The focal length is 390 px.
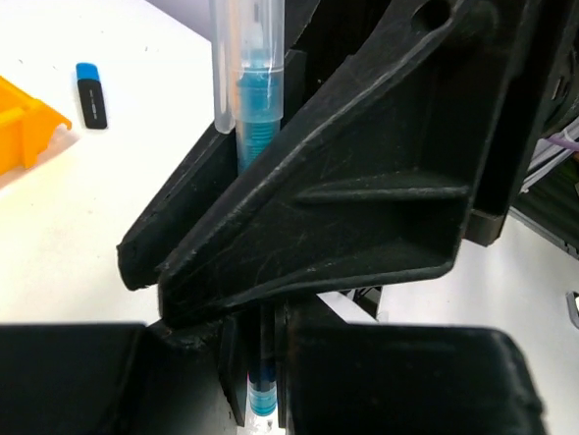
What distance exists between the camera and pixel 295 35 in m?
0.105

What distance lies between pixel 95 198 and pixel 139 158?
8.0 cm

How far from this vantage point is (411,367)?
0.105 ft

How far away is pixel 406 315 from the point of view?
492 mm

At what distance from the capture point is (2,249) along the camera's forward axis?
32.7 centimetres

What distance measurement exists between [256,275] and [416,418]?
0.056 m

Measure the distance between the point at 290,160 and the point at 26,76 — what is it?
51.7 centimetres

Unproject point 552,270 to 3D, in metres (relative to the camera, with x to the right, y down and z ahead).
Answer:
(0.484, 0.098, 0.714)

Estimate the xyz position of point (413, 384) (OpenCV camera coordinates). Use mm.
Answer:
(10, 14, 31)

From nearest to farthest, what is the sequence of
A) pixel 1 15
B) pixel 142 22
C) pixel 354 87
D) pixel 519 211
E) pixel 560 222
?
pixel 354 87
pixel 1 15
pixel 142 22
pixel 519 211
pixel 560 222

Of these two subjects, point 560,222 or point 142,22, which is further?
point 560,222

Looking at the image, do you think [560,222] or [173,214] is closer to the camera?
[173,214]

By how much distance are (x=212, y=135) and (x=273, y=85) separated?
23mm

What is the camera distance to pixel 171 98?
1.781ft

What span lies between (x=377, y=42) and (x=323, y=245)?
0.149ft

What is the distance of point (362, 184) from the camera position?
0.089 meters

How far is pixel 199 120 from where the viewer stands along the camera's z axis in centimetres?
54.2

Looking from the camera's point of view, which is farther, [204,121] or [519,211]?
[519,211]

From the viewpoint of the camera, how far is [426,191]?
0.303 ft

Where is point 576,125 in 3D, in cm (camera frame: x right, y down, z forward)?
(44.0, -14.1, 59.5)

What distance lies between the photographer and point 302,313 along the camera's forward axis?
3.44 inches

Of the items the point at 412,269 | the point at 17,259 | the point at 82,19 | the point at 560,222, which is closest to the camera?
the point at 412,269
